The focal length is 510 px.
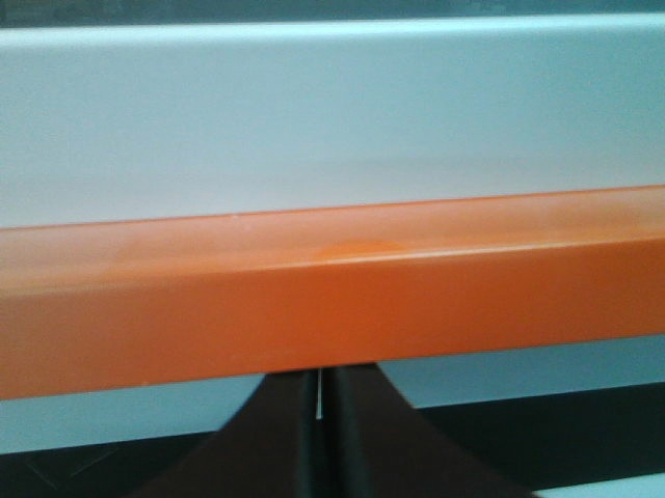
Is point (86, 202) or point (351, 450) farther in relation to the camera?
point (86, 202)

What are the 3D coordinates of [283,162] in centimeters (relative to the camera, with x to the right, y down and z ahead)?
(-0.8, -1.3, 10.9)

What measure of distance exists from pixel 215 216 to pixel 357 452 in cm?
6.3

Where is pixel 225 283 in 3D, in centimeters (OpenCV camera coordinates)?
(-1.5, 0.9, 8.1)

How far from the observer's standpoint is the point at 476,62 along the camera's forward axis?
0.336ft

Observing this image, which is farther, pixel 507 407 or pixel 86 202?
pixel 507 407

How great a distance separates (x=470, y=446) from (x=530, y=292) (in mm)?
106

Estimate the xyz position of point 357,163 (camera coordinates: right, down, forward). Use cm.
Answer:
(0.8, -1.3, 11.2)

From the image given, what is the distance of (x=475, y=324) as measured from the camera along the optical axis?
88 mm

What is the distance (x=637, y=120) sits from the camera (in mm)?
113

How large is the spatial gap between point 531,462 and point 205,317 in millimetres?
151

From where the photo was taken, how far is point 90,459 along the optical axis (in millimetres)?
158

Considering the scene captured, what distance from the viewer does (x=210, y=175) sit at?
0.357 ft

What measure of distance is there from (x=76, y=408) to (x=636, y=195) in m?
0.156

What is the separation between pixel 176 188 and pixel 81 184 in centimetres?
1.9

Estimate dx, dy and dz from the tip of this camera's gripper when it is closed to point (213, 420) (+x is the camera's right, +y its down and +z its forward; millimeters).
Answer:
(-33, 30, 38)

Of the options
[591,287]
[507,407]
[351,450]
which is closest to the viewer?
[351,450]

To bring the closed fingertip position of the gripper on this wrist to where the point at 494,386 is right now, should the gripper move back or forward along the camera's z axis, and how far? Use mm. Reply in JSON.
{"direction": "forward", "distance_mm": 44}

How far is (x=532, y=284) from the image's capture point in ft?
0.297

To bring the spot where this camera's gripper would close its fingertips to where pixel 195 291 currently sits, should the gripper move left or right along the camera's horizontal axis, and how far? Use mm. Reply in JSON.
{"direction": "left", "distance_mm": 20}

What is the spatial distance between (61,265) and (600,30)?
0.367ft

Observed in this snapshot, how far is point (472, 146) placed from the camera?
112 millimetres

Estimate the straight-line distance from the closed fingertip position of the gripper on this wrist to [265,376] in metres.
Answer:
0.032

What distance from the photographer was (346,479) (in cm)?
6.5

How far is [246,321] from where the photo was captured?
0.084 m

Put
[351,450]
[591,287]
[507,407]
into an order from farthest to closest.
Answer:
[507,407] → [591,287] → [351,450]

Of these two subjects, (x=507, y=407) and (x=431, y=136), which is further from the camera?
(x=507, y=407)
